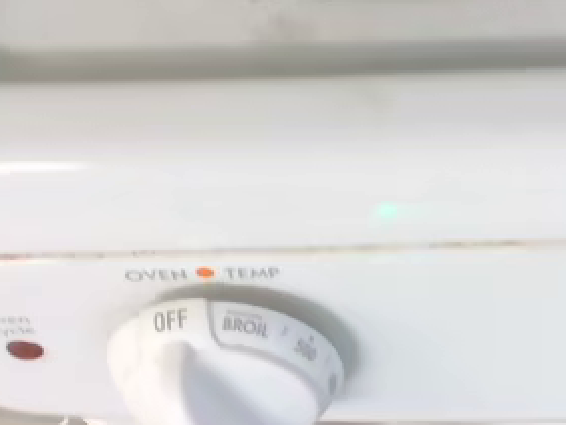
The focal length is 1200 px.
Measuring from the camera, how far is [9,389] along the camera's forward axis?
1.119 feet

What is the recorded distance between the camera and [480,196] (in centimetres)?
26.8

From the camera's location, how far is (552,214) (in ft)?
0.887

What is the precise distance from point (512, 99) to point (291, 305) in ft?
0.261

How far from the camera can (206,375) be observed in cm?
29.4

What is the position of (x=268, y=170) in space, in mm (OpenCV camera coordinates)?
(-3, -9, 266)

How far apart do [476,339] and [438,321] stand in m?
0.014

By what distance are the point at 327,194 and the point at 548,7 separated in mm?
66

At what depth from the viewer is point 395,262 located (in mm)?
288

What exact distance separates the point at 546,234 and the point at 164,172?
0.088m

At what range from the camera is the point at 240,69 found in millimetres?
278

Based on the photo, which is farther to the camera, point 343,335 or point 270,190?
point 343,335

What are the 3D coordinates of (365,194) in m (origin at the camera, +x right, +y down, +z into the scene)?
(0.018, -0.004, 0.269)

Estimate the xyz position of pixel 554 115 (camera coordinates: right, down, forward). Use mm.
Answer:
(59, -21, 259)

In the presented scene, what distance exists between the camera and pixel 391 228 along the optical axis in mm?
277

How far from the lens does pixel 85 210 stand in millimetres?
279

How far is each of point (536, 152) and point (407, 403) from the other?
0.110 m

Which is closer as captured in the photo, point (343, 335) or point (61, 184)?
point (61, 184)

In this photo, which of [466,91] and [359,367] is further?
[359,367]

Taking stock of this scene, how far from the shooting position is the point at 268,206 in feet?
0.898

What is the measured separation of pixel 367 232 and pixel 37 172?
0.074m
